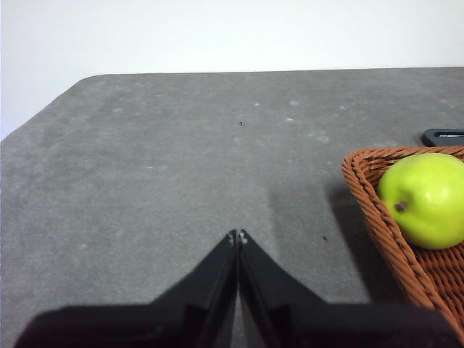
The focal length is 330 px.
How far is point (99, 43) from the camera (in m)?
0.683
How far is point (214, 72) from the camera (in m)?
0.722
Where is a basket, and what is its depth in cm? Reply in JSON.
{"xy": [436, 293], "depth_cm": 17.9}
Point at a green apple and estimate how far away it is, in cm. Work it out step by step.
Location: (421, 188)
Endpoints: (420, 154), (420, 246)
Apparent size = 246 - 154 = 92 px
Physical size: about 6.9 cm
Depth = focal length * physical size / apparent size = 330 * 6.9 / 92 = 24.8 cm
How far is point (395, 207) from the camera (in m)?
0.241
